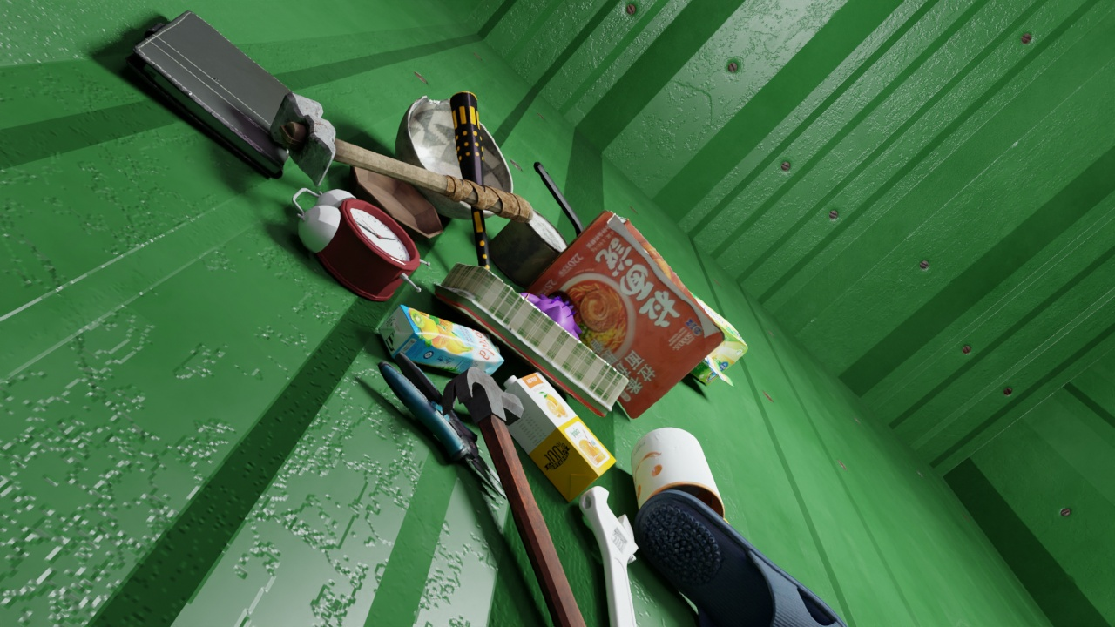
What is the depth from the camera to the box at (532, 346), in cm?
83.4
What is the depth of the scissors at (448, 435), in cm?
64.4
